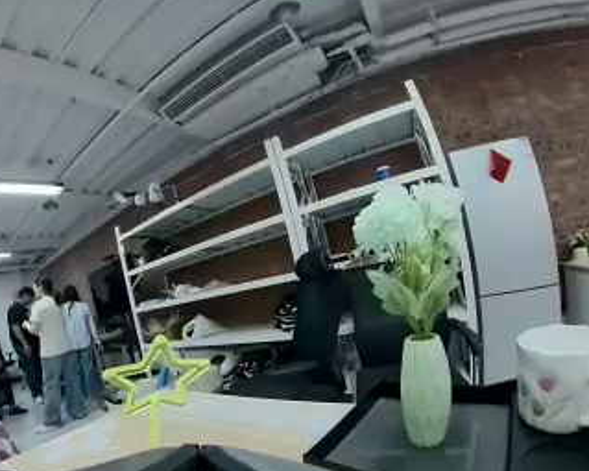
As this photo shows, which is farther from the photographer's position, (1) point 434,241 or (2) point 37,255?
(2) point 37,255

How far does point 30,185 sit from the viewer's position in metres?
2.04

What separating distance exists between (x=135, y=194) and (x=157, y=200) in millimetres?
419

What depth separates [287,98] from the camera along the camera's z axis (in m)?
2.58

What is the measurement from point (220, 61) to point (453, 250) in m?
2.29

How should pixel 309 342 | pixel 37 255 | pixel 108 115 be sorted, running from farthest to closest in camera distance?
1. pixel 37 255
2. pixel 108 115
3. pixel 309 342

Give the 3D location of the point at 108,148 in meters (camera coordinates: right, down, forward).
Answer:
(-2.005, -1.104, 2.736)

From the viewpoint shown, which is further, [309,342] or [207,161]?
[207,161]

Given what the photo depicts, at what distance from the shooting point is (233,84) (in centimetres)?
222.9

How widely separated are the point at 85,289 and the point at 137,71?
3.85 m

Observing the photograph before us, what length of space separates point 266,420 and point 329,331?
3.225ft

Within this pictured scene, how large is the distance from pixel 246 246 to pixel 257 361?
3.833 ft

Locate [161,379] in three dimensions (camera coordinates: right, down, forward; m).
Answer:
(-1.197, 1.328, 2.143)

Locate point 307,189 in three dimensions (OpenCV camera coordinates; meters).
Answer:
(0.113, -0.391, 2.492)

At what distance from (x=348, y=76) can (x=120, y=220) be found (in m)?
3.31

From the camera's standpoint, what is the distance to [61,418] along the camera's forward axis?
1.73 metres

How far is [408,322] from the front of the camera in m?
0.30

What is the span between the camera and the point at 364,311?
144.4 cm

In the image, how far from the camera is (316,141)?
199.2 centimetres

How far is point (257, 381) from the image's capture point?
129.2 centimetres

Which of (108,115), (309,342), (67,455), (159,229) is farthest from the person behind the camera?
(159,229)

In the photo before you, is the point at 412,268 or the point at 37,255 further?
the point at 37,255

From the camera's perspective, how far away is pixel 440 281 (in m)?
0.28
